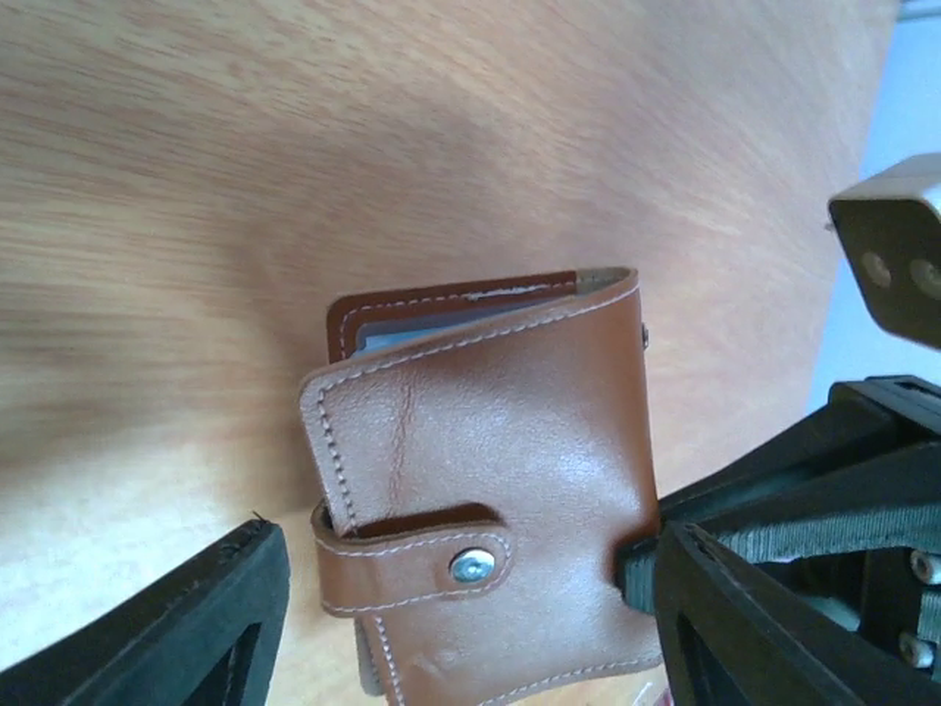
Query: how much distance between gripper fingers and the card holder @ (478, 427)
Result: The gap is 2.4 cm.
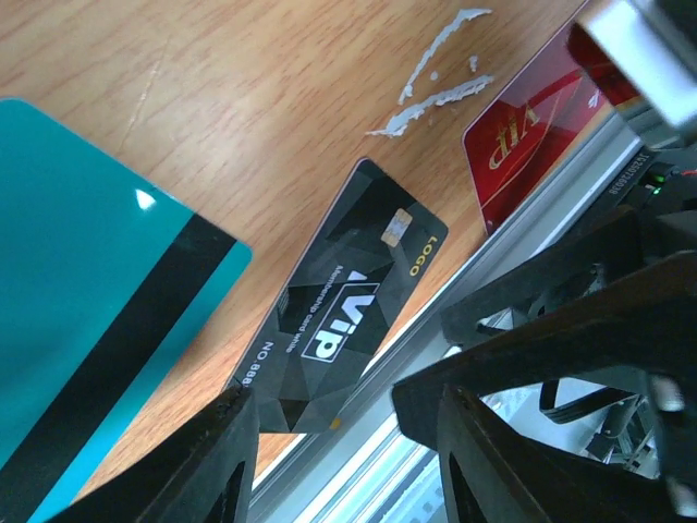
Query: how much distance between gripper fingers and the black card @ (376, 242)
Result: The gap is 5.0 cm.
